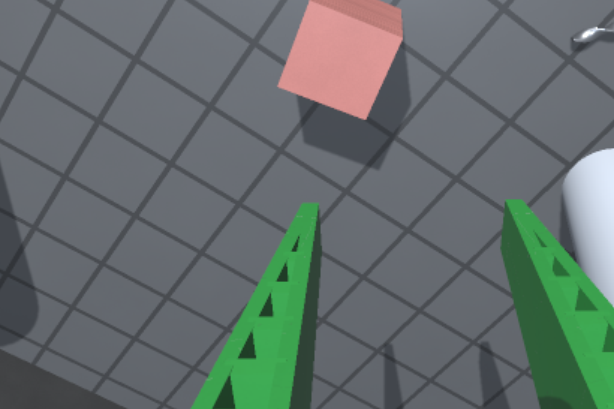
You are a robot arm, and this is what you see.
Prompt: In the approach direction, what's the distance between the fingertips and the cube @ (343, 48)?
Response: ~11.0 centimeters

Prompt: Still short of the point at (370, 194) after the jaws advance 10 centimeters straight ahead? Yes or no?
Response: Yes

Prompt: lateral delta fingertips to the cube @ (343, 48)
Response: Left by 2.0 centimeters

